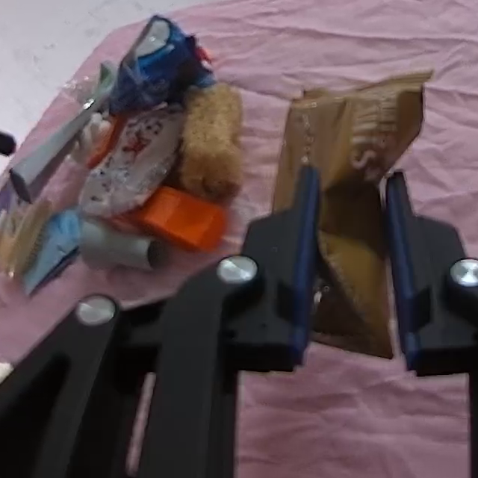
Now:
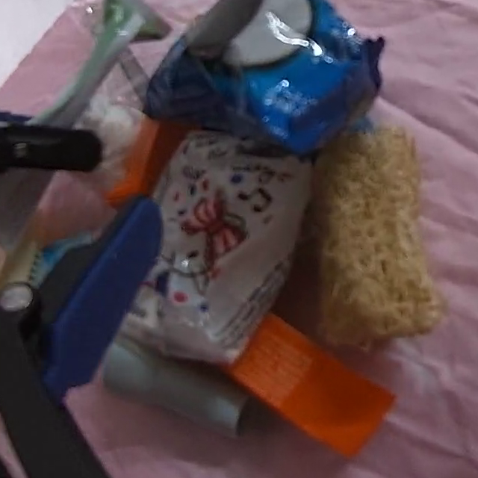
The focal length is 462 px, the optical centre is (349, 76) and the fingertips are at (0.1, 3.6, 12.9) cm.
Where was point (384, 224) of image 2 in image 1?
[209, 120]
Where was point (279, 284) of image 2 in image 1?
[168, 168]
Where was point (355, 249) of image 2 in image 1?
[192, 131]
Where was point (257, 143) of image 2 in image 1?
[158, 106]
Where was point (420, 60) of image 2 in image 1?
[264, 63]
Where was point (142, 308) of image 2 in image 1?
[101, 197]
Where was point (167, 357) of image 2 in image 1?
[112, 220]
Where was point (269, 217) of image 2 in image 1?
[160, 133]
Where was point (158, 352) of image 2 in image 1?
[109, 220]
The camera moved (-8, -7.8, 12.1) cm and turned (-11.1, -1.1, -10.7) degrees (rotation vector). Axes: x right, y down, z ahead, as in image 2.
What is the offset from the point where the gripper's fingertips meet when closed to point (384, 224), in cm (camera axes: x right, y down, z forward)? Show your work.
Same point in image 1: (209, 120)
Lens distortion: small
Without the rotation = (209, 120) rotated by (11.1, 1.1, 10.7) degrees = (220, 5)
Parallax in y = 5 − 224 = -219 px
Pixels from centre = 5 − 76 = -71 px
Depth = (focal length × move down − pixels from centre × move ahead) / parallax = (462 × (-7.8) − (-71) × 12.1) / (-219) = (-3603.6 − (-859.1)) / (-219) = -2744.5 / (-219) = 12.5 cm
Right of the camera = (x − centre x) × depth / focal length = (384 − 349) × 12.5 / 462 = 0.9 cm
Down from the camera = (y − centre y) × depth / focal length = (224 − 76) × 12.5 / 462 = 4.0 cm
From the fingertips = (right, down, depth) − fingertips = (0.9, 4.0, 12.5) − (0.1, 3.6, 12.9) = (0.8, 0.4, -0.4) cm
Between the fingers? yes
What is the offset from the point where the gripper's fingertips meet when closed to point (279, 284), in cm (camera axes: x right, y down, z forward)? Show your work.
Same point in image 1: (168, 168)
Lens distortion: large, but it has little effect on this depth
Without the rotation = (168, 168) rotated by (11.1, 1.1, 10.7) degrees = (175, 44)
Parallax in y = 44 − 284 = -240 px
Pixels from centre = 44 − 76 = -32 px
Depth = (focal length × move down − pixels from centre × move ahead) / parallax = (462 × (-7.8) − (-32) × 12.1) / (-240) = (-3603.6 − (-387.2)) / (-240) = -3216.4 / (-240) = 13.4 cm
Right of the camera ≈ -2.2 cm
Down from the camera ≈ 6.5 cm
From the fingertips = (right, down, depth) − fingertips = (-2.2, 6.5, 13.4) − (0.1, 3.6, 12.9) = (-2.3, 2.9, 0.5) cm
Between the fingers? no
